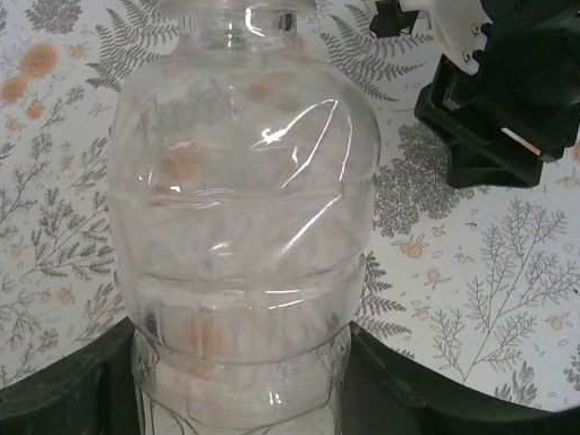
Tell me the distance from the camera to the bottle. No need to be exact. Answer: 9 cm
